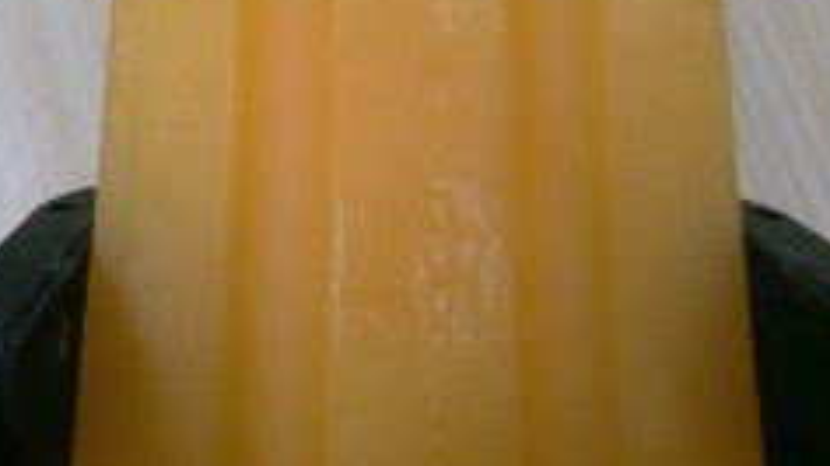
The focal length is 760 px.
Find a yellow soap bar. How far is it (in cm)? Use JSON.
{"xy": [415, 387], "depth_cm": 7.1}
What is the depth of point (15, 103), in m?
0.183
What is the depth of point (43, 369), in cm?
6.8
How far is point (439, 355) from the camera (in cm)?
7.2
